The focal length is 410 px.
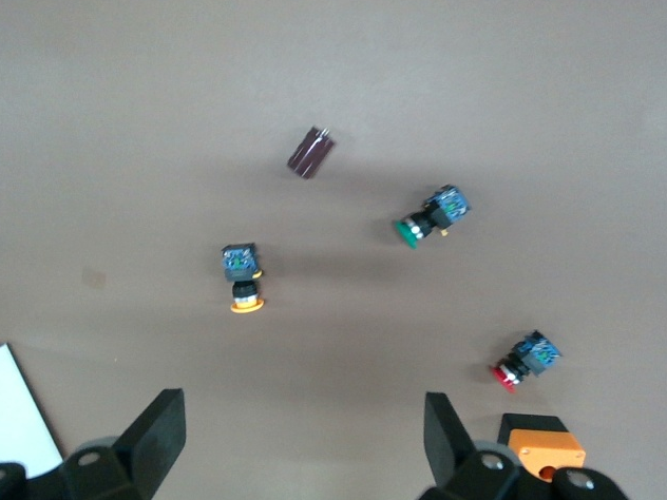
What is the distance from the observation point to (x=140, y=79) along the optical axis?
0.448 meters

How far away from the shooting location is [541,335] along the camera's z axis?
494 mm

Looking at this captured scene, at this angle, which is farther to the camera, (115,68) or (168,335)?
(168,335)

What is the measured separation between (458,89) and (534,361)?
0.331 meters

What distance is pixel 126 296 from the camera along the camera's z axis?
522 millimetres

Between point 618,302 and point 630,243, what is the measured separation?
0.075m

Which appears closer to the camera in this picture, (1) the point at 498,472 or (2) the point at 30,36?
(1) the point at 498,472

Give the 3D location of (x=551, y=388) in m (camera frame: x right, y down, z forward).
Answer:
(0.287, 0.183, 0.531)

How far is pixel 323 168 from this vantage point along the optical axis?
0.466 metres

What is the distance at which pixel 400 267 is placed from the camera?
1.621 feet

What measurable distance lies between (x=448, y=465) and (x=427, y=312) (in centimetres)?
40.0

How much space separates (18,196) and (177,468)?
1.405 feet

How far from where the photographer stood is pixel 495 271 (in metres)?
0.491

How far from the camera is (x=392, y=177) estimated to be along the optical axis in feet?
1.525

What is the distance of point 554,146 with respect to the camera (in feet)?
1.469

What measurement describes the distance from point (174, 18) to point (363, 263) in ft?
1.108

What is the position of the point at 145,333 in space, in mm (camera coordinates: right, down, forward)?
(-248, 110, 535)

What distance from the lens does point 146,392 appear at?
0.561 m

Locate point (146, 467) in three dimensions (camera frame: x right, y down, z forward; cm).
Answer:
(-5.6, 6.5, 12.0)

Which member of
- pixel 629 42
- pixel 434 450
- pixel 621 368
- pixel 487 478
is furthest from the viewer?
pixel 621 368

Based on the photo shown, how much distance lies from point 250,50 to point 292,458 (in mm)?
533

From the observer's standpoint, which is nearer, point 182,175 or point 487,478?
point 487,478

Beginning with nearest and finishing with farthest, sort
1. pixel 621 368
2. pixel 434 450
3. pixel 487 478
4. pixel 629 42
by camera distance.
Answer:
pixel 487 478 → pixel 434 450 → pixel 629 42 → pixel 621 368
